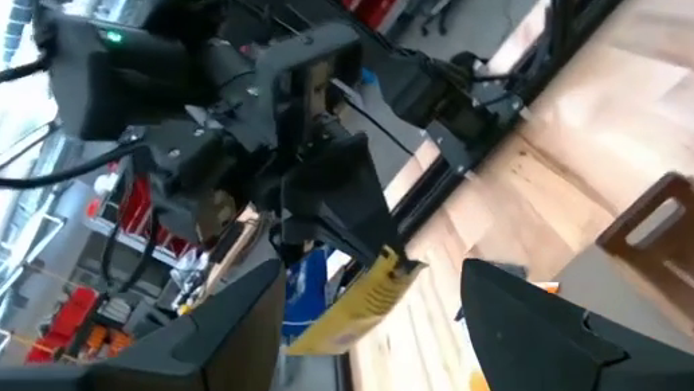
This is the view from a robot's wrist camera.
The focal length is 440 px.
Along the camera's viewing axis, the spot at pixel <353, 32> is 21.0 centimetres out.
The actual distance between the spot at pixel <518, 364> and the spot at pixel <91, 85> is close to 23.5 centimetres.
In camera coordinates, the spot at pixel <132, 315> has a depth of 245.0 centimetres.
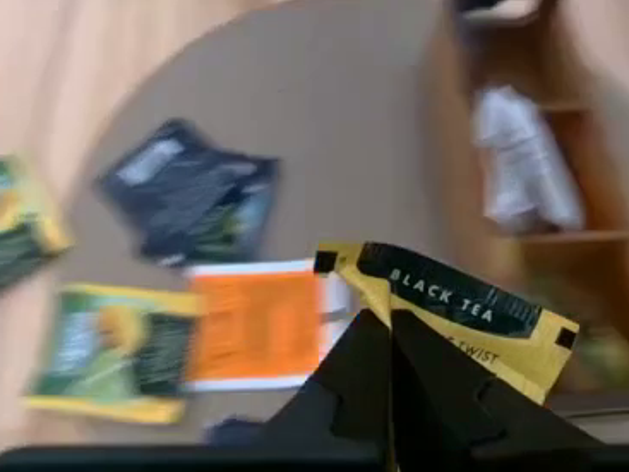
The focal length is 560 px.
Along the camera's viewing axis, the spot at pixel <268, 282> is 29.8 centimetres out.
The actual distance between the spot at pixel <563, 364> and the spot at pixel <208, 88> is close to 29.7 centimetres.
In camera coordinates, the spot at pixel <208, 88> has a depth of 35.8 centimetres.
